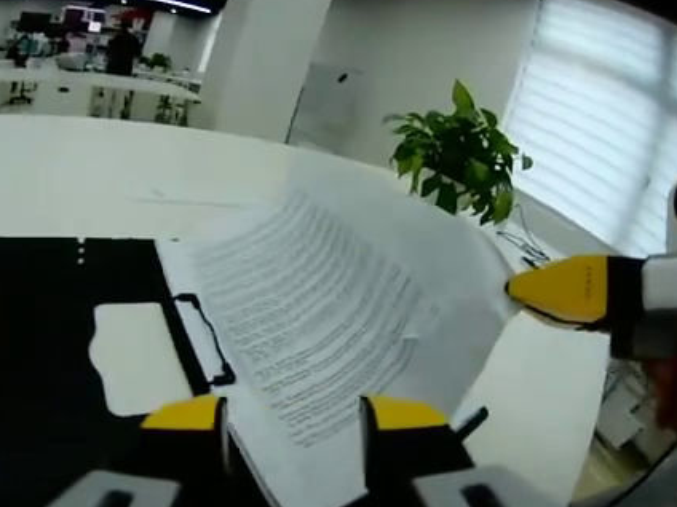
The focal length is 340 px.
Operator: Need depth of the spot at pixel <104, 236> from the camera. In centimetres, please.
Robot: 29.3
Operator: What depth would a depth sensor at the camera report for the spot at pixel <83, 83> in centimetres?
Robot: 144.1
Operator: Now find how far the spot at pixel <181, 47> is from the spot at pixel <200, 131>. In centimetres, please.
Robot: 677.0
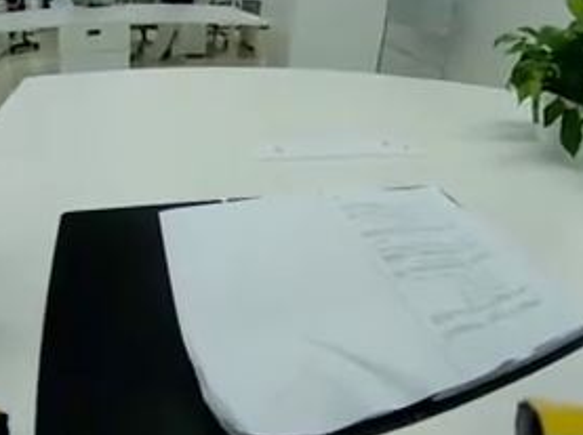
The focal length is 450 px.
Operator: Need depth of the spot at pixel <87, 295> from the camera. In centimetres, please.
Robot: 34.2
Operator: What depth would a depth sensor at the camera report for the spot at pixel <78, 185> in centimetres?
Robot: 49.9
Operator: Now find how far the spot at pixel <78, 185> is from the spot at pixel <97, 333>. In centimetres, please.
Robot: 25.6
